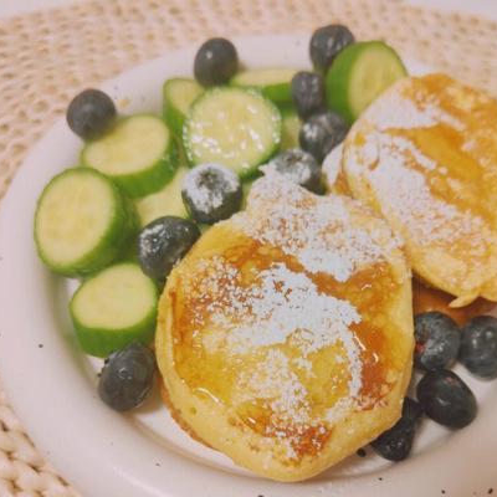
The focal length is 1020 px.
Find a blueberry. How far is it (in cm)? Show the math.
Location: (127, 377)
Edge pixels: (111, 406), (143, 346)
Size in pixels = sqrt((143 - 111)^2 + (406 - 346)^2) = 68 px
True size ≈ 1.9 cm
Depth = focal length * true size / size in pixels = 1020 * 1.9 / 68 = 28.5 cm
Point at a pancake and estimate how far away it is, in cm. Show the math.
Location: (287, 332)
Edge pixels: (257, 474), (319, 198)
Size in pixels = sqrt((319 - 257)^2 + (474 - 198)^2) = 283 px
True size ≈ 7.6 cm
Depth = focal length * true size / size in pixels = 1020 * 7.6 / 283 = 27.4 cm
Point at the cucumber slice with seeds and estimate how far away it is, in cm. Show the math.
Location: (82, 223)
Edge pixels: (63, 273), (100, 173)
Size in pixels = sqrt((100 - 63)^2 + (273 - 173)^2) = 107 px
True size ≈ 3.2 cm
Depth = focal length * true size / size in pixels = 1020 * 3.2 / 107 = 30.5 cm
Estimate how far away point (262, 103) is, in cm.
34.8
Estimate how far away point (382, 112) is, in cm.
32.4
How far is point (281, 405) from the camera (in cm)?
26.3
